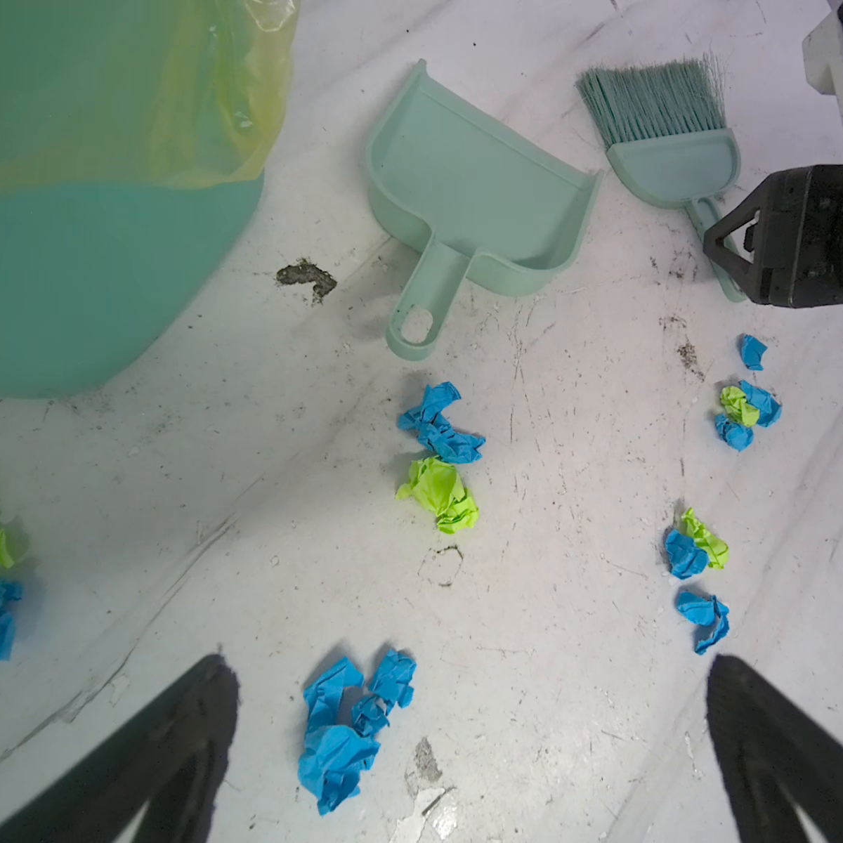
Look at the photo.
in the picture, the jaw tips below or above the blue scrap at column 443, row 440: Below.
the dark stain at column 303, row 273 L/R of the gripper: Left.
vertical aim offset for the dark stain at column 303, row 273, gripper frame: 3 centimeters up.
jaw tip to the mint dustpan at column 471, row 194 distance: 29 centimeters.
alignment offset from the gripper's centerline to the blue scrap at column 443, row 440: 1 centimeter left and 4 centimeters down.
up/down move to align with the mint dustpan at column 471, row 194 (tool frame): 7 centimeters up.
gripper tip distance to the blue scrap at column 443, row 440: 16 centimeters.
